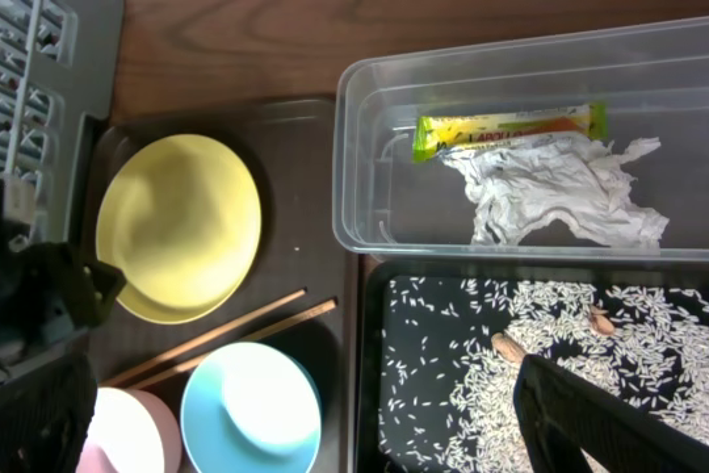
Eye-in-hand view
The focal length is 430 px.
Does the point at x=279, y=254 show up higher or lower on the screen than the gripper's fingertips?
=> higher
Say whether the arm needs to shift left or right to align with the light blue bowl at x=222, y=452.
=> left
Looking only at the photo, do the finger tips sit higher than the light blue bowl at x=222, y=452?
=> yes
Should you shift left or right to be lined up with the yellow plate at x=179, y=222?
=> left
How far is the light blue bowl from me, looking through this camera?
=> around 35.8 cm
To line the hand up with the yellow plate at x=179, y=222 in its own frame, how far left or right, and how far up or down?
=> 12.4 cm left, 9.7 cm down
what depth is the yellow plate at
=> around 43.1 cm
